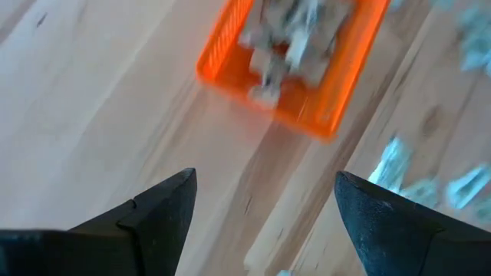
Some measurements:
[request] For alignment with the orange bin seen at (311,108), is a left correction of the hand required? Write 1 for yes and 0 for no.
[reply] 0
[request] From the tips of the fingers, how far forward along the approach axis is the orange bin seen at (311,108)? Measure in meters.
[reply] 0.133
